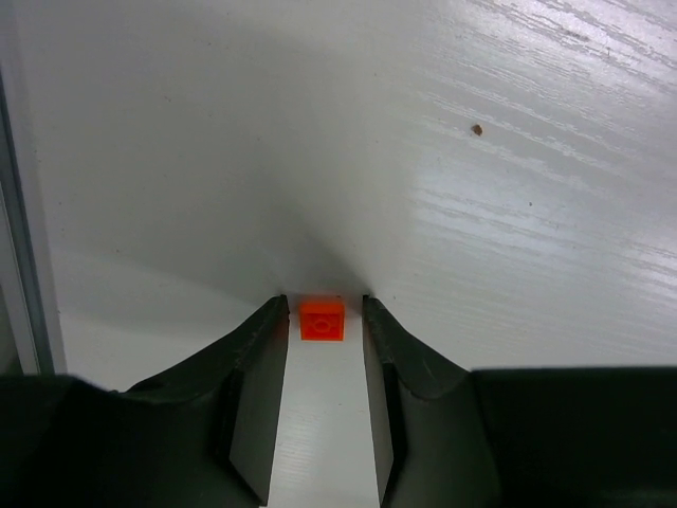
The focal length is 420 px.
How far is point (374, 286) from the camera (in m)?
0.14
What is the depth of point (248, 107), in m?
0.11
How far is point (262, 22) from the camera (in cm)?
9.5
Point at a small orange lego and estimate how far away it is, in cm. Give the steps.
Pixel: (323, 316)
Endpoints: (300, 320), (344, 320)
Apparent size = 344 - 300 = 44 px
Physical size ≈ 1.6 cm
Distance from the camera = focal length · physical size / apparent size = 420 · 1.6 / 44 = 15.3 cm
